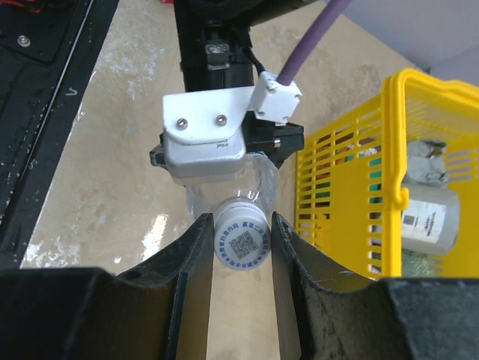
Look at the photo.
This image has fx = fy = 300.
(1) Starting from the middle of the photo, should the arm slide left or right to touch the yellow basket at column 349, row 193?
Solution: right
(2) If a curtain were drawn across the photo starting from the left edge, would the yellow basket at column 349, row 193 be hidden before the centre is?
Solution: no
